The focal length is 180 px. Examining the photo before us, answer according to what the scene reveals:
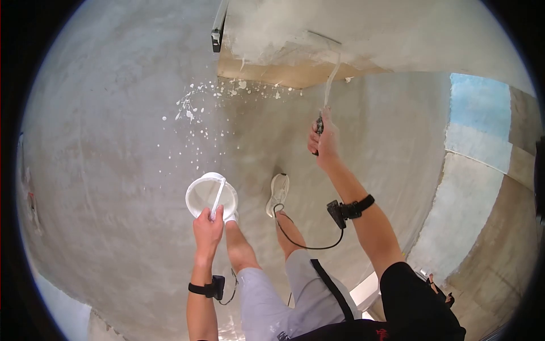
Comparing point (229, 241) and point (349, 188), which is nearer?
point (349, 188)

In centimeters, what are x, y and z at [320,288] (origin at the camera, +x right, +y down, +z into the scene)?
(12.9, 36.2, 49.5)

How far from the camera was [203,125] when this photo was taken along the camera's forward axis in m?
0.828

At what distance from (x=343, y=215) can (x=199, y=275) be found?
37.4cm

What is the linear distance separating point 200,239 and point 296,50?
22.74 inches

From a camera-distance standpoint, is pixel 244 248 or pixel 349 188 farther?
pixel 244 248

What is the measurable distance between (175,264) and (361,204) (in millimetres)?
1325

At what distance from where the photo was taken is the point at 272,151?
1.031m

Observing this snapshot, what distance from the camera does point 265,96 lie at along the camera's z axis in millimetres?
884

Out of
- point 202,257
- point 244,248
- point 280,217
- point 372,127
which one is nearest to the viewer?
point 202,257

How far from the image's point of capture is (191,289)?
324mm

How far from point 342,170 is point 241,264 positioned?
53.0cm

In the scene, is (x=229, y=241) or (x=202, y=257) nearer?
(x=202, y=257)

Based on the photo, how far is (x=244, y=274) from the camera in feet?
1.885

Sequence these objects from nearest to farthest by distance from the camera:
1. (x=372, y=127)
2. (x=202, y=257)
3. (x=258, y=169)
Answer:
(x=202, y=257), (x=258, y=169), (x=372, y=127)

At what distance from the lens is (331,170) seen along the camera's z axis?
376 mm

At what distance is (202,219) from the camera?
40.8 centimetres

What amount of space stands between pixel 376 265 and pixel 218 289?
0.393 m

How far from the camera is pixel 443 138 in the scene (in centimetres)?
208.6

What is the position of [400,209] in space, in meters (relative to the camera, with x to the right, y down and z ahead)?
(1.608, 0.390, 1.966)

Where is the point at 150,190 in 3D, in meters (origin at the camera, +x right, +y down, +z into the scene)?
(-0.782, 0.061, 0.821)

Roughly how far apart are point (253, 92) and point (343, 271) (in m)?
2.050

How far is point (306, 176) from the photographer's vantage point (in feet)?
3.823
